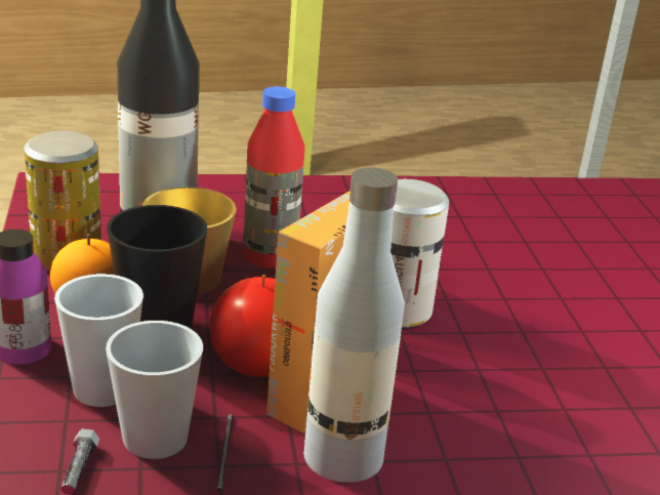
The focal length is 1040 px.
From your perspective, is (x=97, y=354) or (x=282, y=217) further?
(x=282, y=217)

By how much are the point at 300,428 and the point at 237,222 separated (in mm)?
349

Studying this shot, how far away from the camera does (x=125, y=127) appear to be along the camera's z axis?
3.172 ft

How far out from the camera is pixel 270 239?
39.54 inches

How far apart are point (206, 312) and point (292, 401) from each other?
179 mm

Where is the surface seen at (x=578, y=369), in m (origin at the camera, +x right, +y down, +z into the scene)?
(0.216, 0.106, 0.909)

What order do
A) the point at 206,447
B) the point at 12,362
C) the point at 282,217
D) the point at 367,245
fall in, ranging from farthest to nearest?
1. the point at 282,217
2. the point at 12,362
3. the point at 206,447
4. the point at 367,245

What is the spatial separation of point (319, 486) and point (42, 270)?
0.932 ft

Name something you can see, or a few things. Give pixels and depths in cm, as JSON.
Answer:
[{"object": "bottle", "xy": [18, 299], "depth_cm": 81.9}, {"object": "bolt", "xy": [79, 458], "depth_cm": 73.6}, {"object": "cup", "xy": [94, 331], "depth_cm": 76.5}]

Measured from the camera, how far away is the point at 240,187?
46.24 inches

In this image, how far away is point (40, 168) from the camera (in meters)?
0.923

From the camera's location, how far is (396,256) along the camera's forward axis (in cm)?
90.4

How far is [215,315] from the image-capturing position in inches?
32.93

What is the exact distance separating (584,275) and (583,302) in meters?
0.056

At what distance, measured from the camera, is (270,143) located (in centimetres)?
96.2

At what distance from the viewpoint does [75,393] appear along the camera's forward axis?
813 millimetres

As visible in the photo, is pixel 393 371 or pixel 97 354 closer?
pixel 393 371

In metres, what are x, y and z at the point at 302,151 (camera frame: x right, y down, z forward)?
(-0.026, -0.090, 0.979)
